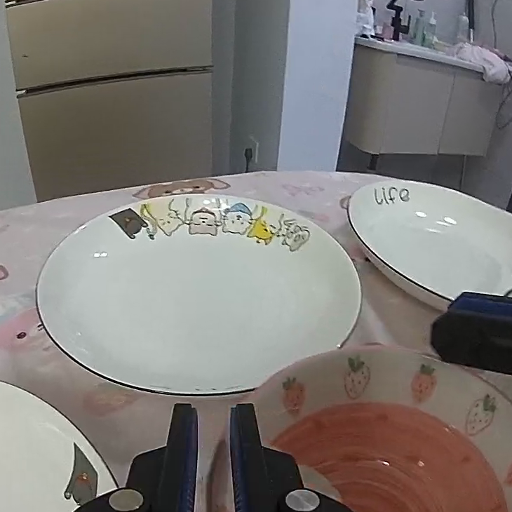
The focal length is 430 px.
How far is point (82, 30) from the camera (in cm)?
87.4
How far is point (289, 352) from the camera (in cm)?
24.3
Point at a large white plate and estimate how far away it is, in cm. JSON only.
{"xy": [177, 295], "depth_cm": 29.3}
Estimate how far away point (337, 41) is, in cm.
113.1
